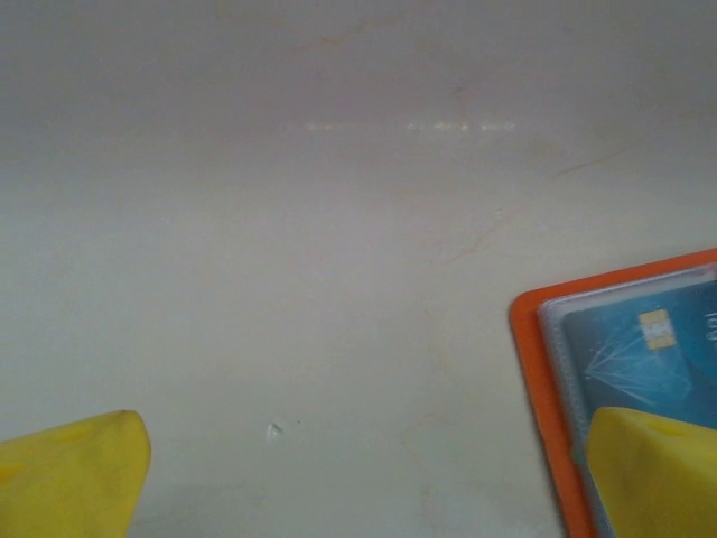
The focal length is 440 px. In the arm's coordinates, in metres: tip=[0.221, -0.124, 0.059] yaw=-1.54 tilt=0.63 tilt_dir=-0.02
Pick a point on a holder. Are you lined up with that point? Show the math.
Holder: at (538, 370)
Where the gripper would land if lowered vertically: (361, 405)
Offset right in the picture ≈ 0.056 m
Offset up in the picture ≈ 0.010 m
Picture right, in the arm's axes = (cos(yaw), sin(yaw)) = (cos(-1.54), sin(-1.54)) = (0.031, -1.000)
Picture up, in the arm's axes = (-sin(yaw), cos(yaw)) = (1.000, 0.031)
Move = offset right * picture right + offset up * picture up = 0.056 * (0.031, -1.000) + 0.010 * (1.000, 0.031) = (0.012, -0.056) m
New position = tip + move = (0.221, -0.124) + (0.012, -0.056) = (0.233, -0.180) m
Distance to move = sqrt(0.012^2 + (-0.056)^2) = 0.057 m
Lined up (within 0.02 m)? 0.057 >= 0.02, so no
